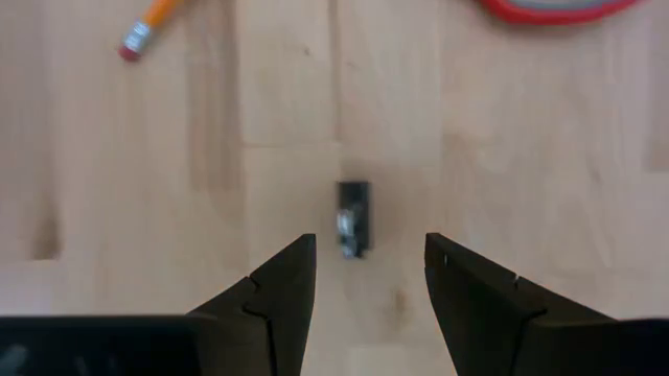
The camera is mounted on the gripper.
Question: how far do the fingers have to go forward to get to the small black clip
Answer: ~5 centimetres

